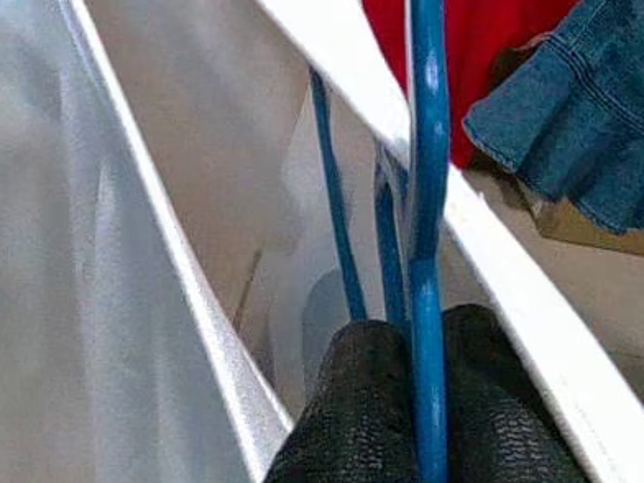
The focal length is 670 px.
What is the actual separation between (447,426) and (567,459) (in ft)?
0.041

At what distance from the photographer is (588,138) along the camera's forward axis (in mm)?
672

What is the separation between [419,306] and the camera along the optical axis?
0.249 feet

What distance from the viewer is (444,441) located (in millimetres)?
67

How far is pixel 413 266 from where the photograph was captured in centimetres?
7.8

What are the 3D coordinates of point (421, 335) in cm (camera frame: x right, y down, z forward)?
(1.1, 1.1, 7.4)

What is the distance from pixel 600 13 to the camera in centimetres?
61.7

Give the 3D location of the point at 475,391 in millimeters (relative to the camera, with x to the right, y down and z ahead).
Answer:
(17, 16, 70)

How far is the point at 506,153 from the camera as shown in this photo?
2.130ft

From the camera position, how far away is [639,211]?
2.354 feet

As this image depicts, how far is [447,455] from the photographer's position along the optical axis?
6.6 cm

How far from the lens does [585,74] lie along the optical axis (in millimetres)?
640

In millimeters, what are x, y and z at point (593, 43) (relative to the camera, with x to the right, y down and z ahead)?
(260, -189, 627)
